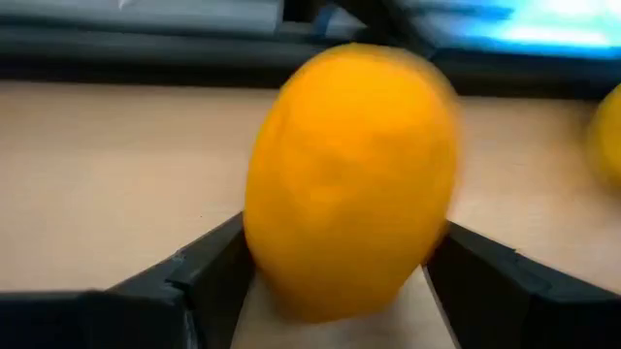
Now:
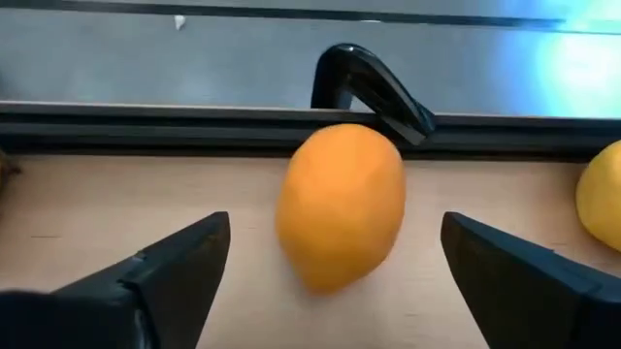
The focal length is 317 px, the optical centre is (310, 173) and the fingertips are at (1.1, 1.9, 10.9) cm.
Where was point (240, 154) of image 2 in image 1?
[188, 83]
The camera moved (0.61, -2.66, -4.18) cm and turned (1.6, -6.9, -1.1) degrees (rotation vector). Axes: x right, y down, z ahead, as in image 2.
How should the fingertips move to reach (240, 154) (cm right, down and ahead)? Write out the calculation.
In image 1: (188, 83)
Lens distortion: small
With the camera's turn undone = (188, 83) rotated by (-1.6, 6.9, 1.1) degrees = (232, 94)
Shift in y = 94 - 154 = -60 px
Pixels from centre = 94 - 173 = -79 px
Depth = (focal length · move down - pixels from centre · move ahead) / shift = (317 · (-2.66) - (-79) · (-4.18)) / (-60) = (-843.22 - 330.22) / (-60) = -1173.44 / (-60) = 19.6 cm
Right of the camera = (x - centre x) · depth / focal length = (240 - 310) · 19.6 / 317 = -4.3 cm
Down from the camera = (y - centre y) · depth / focal length = (154 - 173) · 19.6 / 317 = -1.2 cm
From the fingertips = (right, down, depth) - fingertips = (-4.3, -1.2, 19.6) - (1.1, 1.9, 10.9) = (-5.4, -3.1, 8.7) cm
If I closed now, would that point be between the fingertips? no
